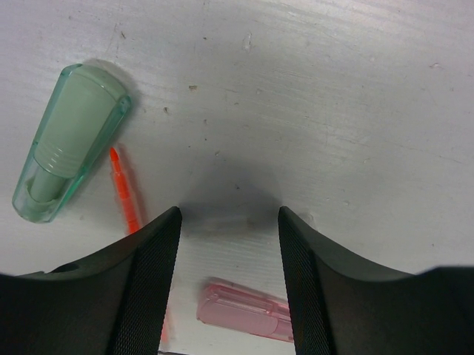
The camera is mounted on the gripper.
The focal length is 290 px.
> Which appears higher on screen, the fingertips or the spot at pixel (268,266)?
The fingertips.
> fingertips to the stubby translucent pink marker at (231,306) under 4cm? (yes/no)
No.
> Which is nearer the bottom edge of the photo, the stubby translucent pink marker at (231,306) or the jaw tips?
The stubby translucent pink marker at (231,306).
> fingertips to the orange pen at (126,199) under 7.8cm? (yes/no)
Yes.
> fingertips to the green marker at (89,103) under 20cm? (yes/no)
Yes.
